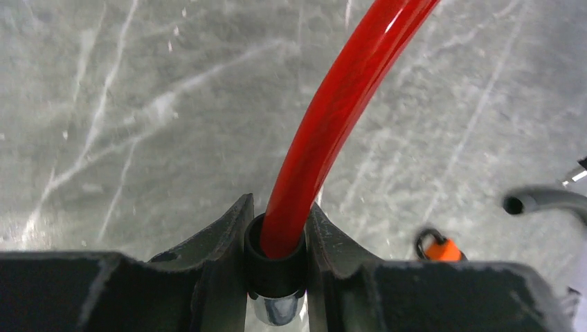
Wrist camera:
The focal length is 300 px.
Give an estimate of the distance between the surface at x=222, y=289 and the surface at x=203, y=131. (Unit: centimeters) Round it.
Roughly 12 centimeters

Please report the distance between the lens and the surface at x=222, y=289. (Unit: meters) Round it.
Roughly 0.07 meters

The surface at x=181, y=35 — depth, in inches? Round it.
Roughly 6 inches

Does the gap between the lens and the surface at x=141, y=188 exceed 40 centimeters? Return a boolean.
False

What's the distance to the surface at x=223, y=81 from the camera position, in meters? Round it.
Roughly 0.17 meters

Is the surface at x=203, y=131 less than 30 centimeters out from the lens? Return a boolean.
True

